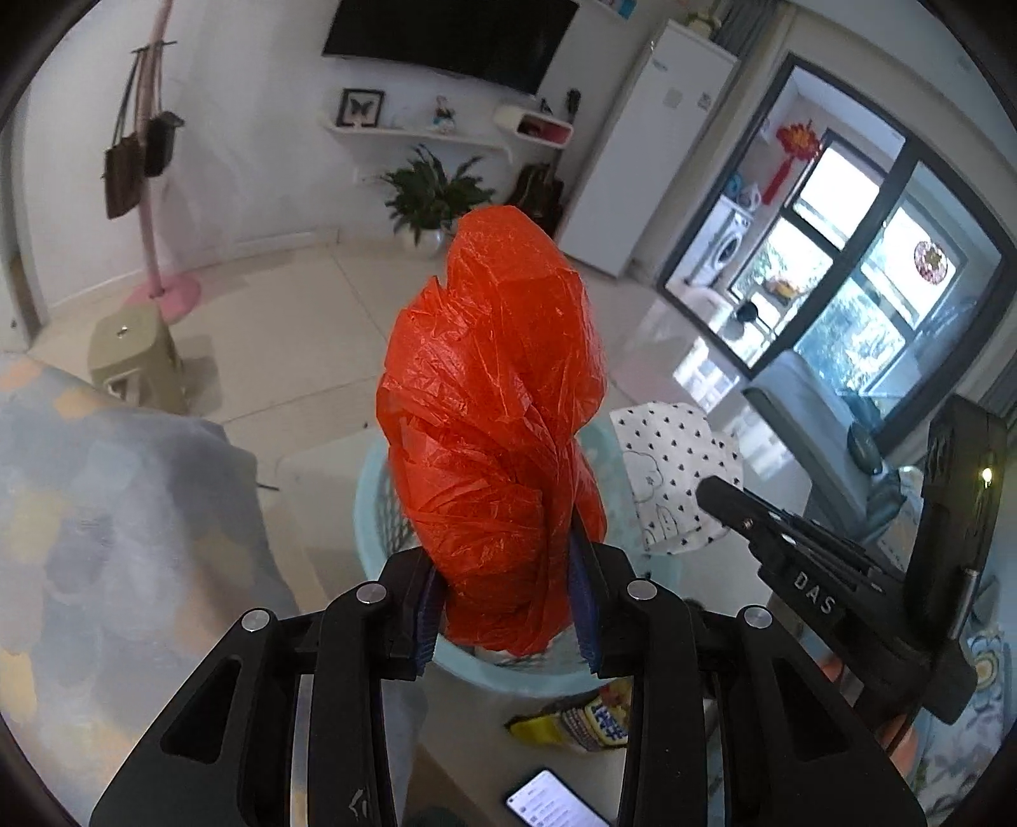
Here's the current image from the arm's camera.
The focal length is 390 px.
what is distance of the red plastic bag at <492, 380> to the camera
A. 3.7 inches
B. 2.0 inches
A
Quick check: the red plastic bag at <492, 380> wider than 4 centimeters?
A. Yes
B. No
A
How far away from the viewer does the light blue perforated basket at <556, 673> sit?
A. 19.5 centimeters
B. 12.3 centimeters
A
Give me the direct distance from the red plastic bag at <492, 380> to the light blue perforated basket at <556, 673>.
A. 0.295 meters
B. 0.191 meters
B
